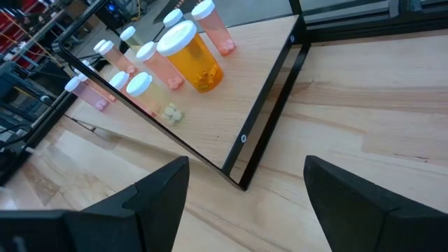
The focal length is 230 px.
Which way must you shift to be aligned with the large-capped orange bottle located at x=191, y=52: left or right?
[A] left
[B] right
[A]
